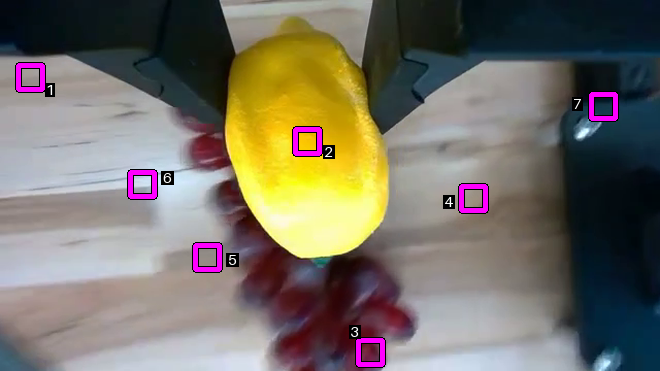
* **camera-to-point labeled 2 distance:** 80 mm
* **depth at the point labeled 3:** 136 mm
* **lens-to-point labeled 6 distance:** 164 mm
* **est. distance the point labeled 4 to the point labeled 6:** 168 mm
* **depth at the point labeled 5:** 166 mm
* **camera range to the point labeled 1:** 162 mm
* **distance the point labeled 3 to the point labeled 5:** 89 mm
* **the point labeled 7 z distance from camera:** 154 mm
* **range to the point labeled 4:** 174 mm
